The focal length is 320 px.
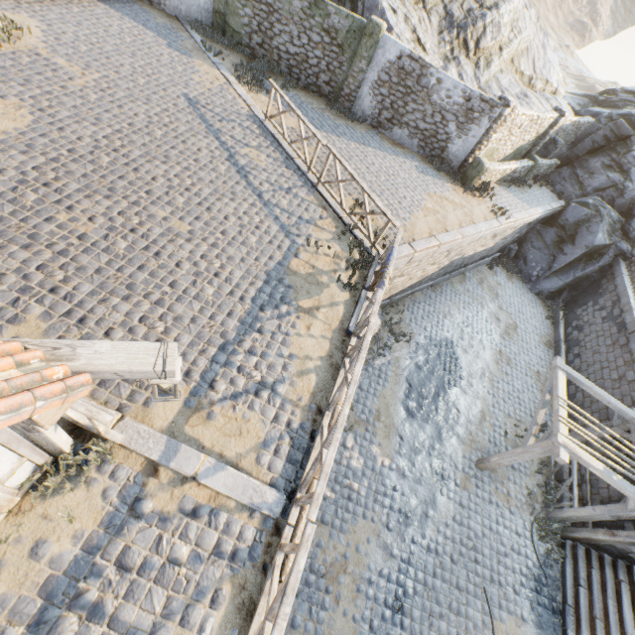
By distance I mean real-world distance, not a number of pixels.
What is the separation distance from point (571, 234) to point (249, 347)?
759 inches

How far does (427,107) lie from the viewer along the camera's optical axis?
1338 centimetres

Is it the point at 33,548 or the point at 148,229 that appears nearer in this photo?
the point at 33,548

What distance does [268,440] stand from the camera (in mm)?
5434

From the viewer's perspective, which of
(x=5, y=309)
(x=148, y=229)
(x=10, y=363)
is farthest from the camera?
(x=148, y=229)

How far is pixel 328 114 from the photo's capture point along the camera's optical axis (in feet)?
44.9

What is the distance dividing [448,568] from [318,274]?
848cm

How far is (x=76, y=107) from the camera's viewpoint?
8383 mm

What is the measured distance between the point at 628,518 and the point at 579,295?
1224cm

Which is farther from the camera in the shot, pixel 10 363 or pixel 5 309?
pixel 5 309

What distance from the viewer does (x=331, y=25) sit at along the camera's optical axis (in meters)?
12.5

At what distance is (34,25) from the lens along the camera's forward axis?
32.1 ft

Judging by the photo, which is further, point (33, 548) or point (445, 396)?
point (445, 396)

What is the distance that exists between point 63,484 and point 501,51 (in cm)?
2622

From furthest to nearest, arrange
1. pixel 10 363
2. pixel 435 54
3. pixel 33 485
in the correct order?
pixel 435 54 → pixel 33 485 → pixel 10 363

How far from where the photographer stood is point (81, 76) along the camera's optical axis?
918 centimetres

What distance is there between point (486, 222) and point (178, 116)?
1181 cm

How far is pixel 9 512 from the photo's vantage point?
3.88 metres

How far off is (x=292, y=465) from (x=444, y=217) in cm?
1064

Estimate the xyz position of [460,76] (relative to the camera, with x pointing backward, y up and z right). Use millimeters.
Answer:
(-16234, 12303, 7331)

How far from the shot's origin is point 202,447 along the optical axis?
5.02 metres

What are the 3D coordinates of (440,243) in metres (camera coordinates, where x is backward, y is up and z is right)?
(-10.75, 2.50, 4.15)

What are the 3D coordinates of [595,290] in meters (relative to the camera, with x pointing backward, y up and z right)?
(-16.41, 1.41, 14.38)
